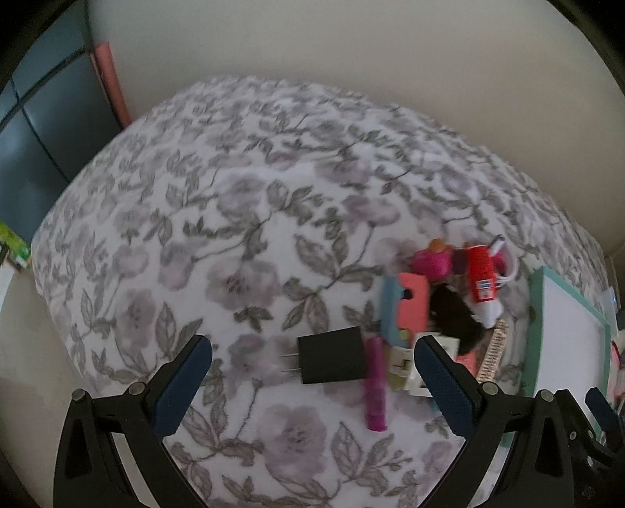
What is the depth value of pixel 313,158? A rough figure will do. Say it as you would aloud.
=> thirty centimetres
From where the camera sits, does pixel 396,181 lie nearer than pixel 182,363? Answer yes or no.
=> no
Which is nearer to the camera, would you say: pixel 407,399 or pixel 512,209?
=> pixel 407,399
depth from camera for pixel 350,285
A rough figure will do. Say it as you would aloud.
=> twenty-three centimetres
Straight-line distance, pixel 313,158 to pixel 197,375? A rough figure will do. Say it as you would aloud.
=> thirty centimetres
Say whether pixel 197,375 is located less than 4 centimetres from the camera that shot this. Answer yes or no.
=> no
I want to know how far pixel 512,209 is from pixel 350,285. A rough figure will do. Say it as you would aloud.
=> thirty centimetres
